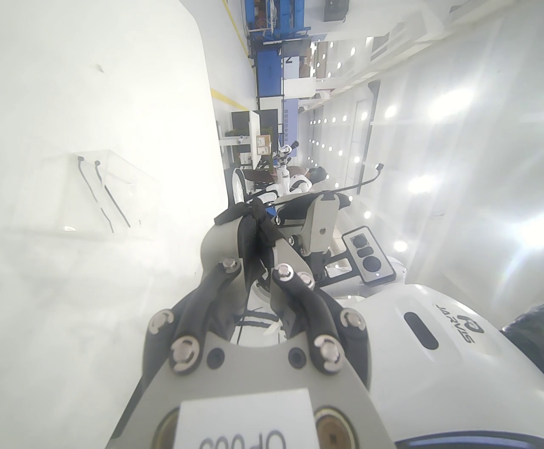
> What's the z-distance of point column 449, row 410 from the camera?
0.272 m
> The tray seen at column 55, row 200: less than 0.08 m from camera?
no
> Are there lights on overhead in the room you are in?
Yes, many bright lights are on overhead.
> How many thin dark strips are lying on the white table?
There are two thin dark strips on the table.
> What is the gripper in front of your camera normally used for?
It is normally used for grasping and holding objects.
> Estimate the extra distance from the camera to point column 338, row 63 compared with point column 78, row 305.
5.588 m
